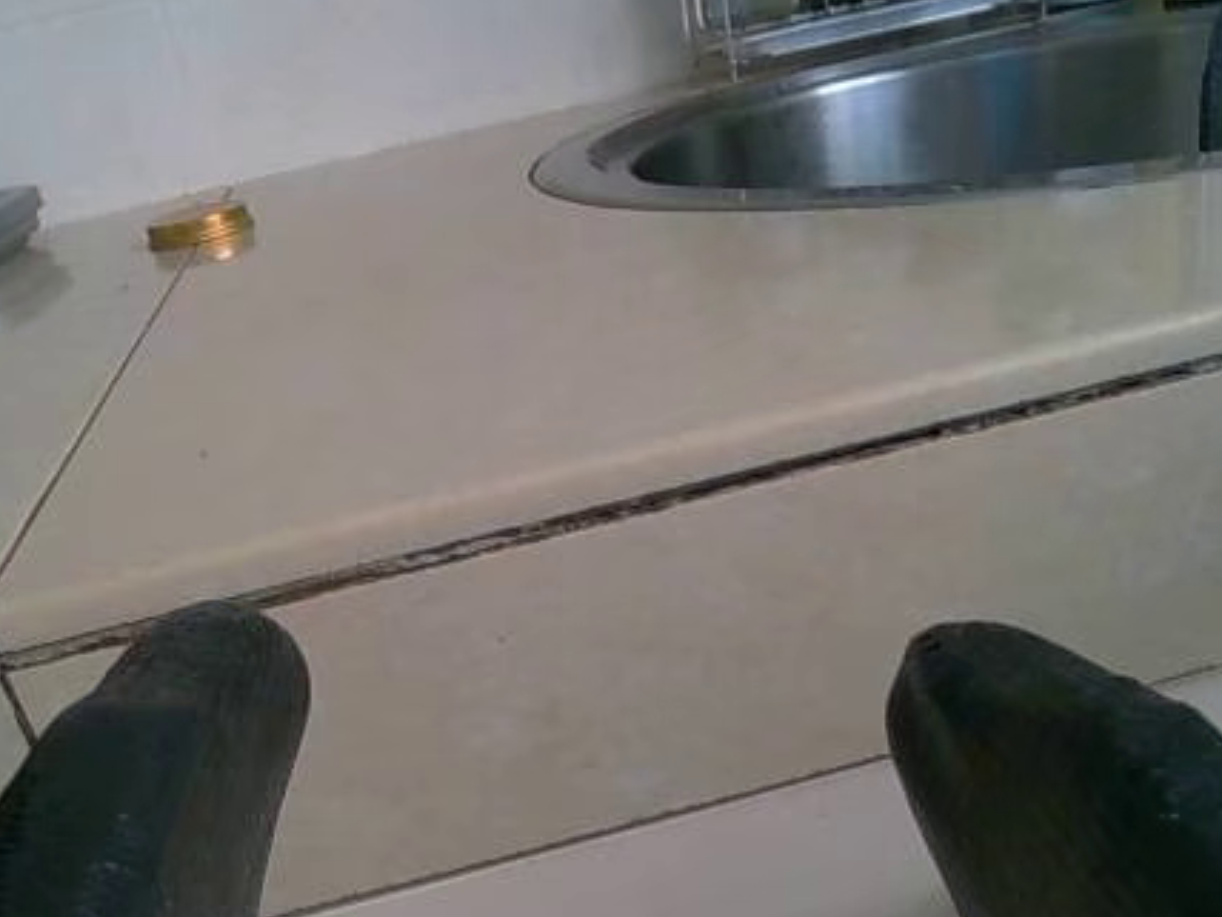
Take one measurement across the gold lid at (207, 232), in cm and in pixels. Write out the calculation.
Real size ≈ 4.6 cm
Edges: (160, 250), (251, 217)
Size in pixels = √((251 − 160)² + (250 − 217)²) = 97 px
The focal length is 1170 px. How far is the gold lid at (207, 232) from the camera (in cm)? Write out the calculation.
Depth = focal length × real size ÷ size in pixels = 1170 × 4.6 ÷ 97 = 55.5 cm
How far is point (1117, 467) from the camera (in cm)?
22.7
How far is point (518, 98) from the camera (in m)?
0.74
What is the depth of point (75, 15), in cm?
67.7
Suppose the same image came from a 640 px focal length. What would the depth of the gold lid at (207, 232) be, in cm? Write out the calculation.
Depth = focal length × real size ÷ size in pixels = 640 × 4.6 ÷ 97 = 30.4 cm
